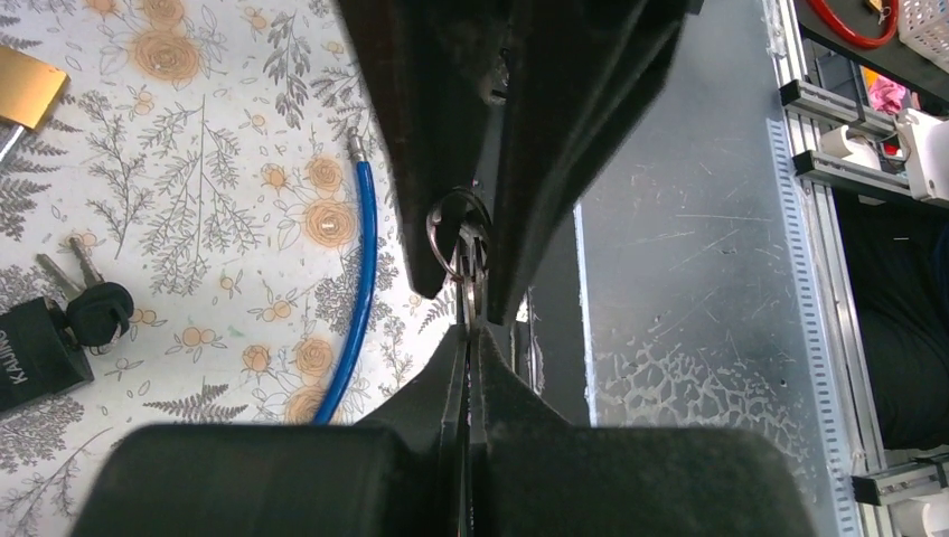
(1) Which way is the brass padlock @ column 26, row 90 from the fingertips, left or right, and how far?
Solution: left: 0.29 m
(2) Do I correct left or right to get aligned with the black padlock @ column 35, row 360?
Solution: left
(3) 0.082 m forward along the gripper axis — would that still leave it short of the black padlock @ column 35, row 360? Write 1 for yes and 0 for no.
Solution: 0
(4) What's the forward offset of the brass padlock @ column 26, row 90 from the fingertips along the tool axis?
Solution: ~0.20 m
